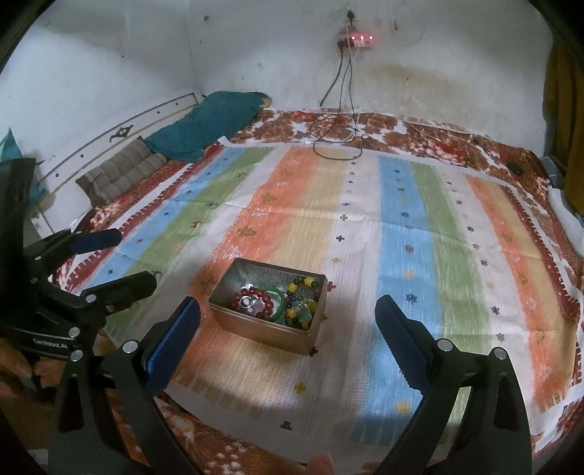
### From where this photo was taken, how far away is point column 106, row 285? Use a full sentence.
The photo places point column 106, row 285 at a depth of 97 millimetres.

### Depth check: which is nearer the camera, point column 125, row 136 or point column 257, row 235? Use a full sentence.
Of point column 125, row 136 and point column 257, row 235, nearest the camera position is point column 257, row 235.

### If I'm looking through this camera, how far away is point column 324, row 167? Use a full sentence.
From the lens, point column 324, row 167 is about 658 millimetres away.

